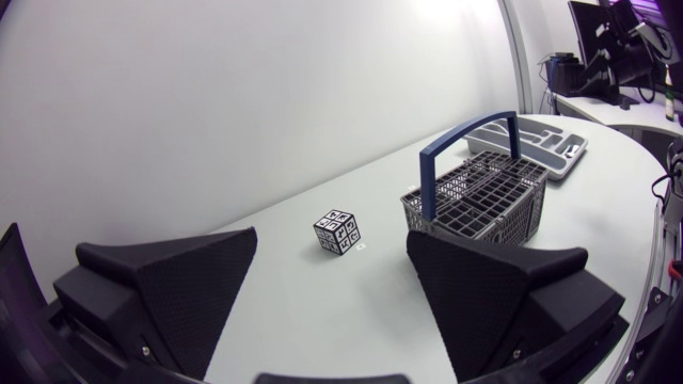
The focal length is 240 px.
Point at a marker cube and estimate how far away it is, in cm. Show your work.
Pixel: (336, 232)
Endpoints: (325, 215), (350, 248)
Span in pixels = sqrt((350 - 325)^2 + (248 - 215)^2) = 41 px
Physical span: about 8.1 cm
Distance = focal length * physical span / span in pixels = 240 * 8.1 / 41 = 47.4 cm
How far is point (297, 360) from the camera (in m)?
0.264
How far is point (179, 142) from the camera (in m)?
0.634
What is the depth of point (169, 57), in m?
0.548
